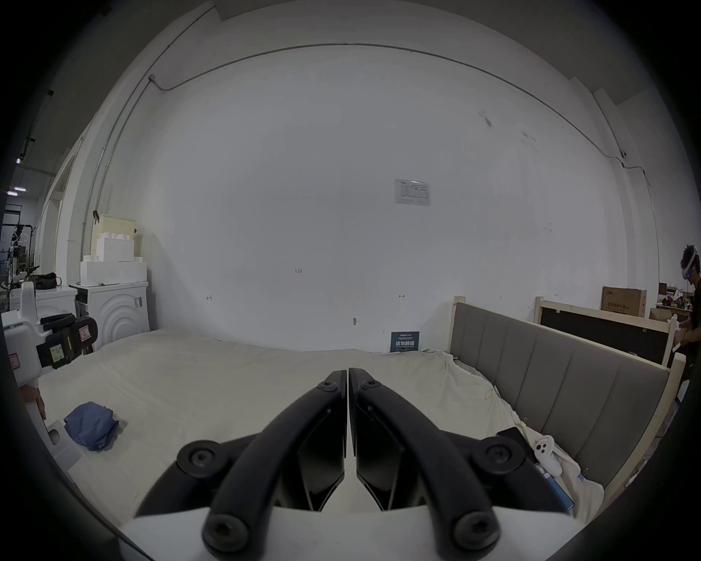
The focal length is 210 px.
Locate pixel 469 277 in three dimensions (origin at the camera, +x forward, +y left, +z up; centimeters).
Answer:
(118.1, -75.2, 2.3)

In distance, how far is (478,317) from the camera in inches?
32.92

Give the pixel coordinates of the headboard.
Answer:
(549, 363)

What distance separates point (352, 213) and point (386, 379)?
0.90 m

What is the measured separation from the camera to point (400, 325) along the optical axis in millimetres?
1192

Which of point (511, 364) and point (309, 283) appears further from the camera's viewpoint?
point (309, 283)

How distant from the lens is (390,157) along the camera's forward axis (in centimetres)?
115.1

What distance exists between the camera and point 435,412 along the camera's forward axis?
1.818ft

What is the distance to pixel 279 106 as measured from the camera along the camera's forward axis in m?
1.12

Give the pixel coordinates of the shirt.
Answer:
(92,424)

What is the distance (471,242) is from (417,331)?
2.178ft

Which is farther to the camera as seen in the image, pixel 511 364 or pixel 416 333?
pixel 416 333

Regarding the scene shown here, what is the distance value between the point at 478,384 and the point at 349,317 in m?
0.77

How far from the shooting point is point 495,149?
1.14 meters

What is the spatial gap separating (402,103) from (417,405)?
1814mm

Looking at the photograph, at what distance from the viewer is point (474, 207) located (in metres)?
1.16

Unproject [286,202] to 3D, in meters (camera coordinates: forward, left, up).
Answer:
(1.163, 0.393, 0.474)

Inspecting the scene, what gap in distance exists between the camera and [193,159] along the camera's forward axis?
1.14 m
